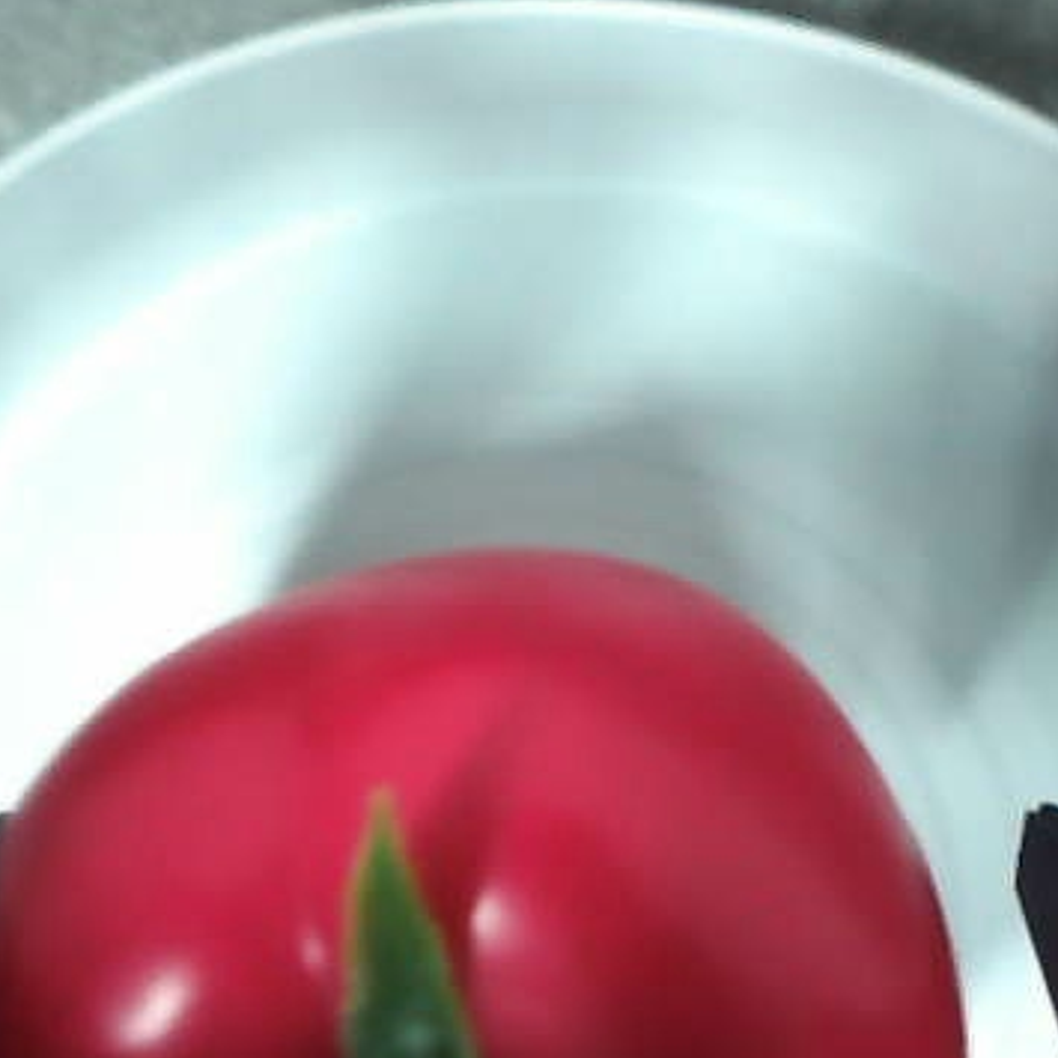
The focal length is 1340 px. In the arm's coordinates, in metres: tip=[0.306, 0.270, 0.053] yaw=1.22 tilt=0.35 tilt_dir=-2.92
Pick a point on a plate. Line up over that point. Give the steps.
Plate: at (445, 207)
Spot straight below the gripper: (535, 852)
Error right in the image: about -0.012 m
Error up in the image: about 0.061 m
Image right, in the arm's axes = (cos(yaw), sin(yaw)) = (cos(1.22), sin(1.22)) = (0.344, 0.939)
Image up, in the arm's axes = (-sin(yaw), cos(yaw)) = (-0.939, 0.344)
Move = error right * image right + error up * image up = -0.012 * (0.344, 0.939) + 0.061 * (-0.939, 0.344) = (-0.061, 0.010) m
New position = tip + move = (0.306, 0.270) + (-0.061, 0.010) = (0.245, 0.280) m
Length of the move = sqrt((-0.061)^2 + 0.010^2) = 0.062 m
Lined up already (within 0.02 m)? 0.062 >= 0.02, so no
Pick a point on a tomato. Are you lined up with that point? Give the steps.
Tomato: at (469, 865)
Spot straight below the gripper: (535, 852)
Error right in the image: about 0.005 m, ignoring height (the point only appears left of the landing spot because of the viewpoint)
Error up in the image: about 0.013 m
Image right, in the arm's axes = (cos(yaw), sin(yaw)) = (cos(1.22), sin(1.22)) = (0.344, 0.939)
Image up, in the arm's axes = (-sin(yaw), cos(yaw)) = (-0.939, 0.344)
Move = error right * image right + error up * image up = 0.005 * (0.344, 0.939) + 0.013 * (-0.939, 0.344) = (-0.010, 0.009) m
New position = tip + move = (0.306, 0.270) + (-0.010, 0.009) = (0.296, 0.279) m
Length of the move = sqrt((-0.010)^2 + 0.009^2) = 0.013 m
Lined up (within 0.02 m)? 0.013 < 0.02, so yes
